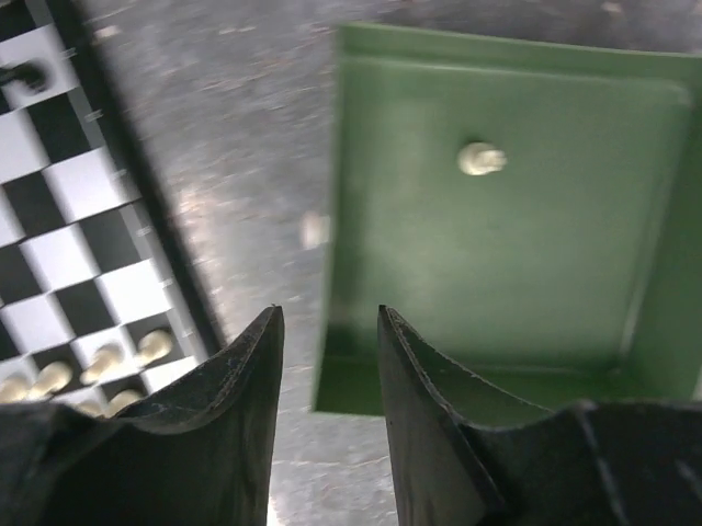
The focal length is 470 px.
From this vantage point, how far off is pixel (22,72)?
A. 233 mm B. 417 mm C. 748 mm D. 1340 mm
A. 233 mm

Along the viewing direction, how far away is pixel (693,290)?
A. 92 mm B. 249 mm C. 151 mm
B. 249 mm

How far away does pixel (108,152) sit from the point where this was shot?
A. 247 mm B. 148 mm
A. 247 mm

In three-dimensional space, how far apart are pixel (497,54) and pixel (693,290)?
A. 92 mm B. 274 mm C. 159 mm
C. 159 mm

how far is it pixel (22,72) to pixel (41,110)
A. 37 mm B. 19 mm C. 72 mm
B. 19 mm

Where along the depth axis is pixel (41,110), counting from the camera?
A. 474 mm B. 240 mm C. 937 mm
B. 240 mm

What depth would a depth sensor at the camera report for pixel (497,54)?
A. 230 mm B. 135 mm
A. 230 mm

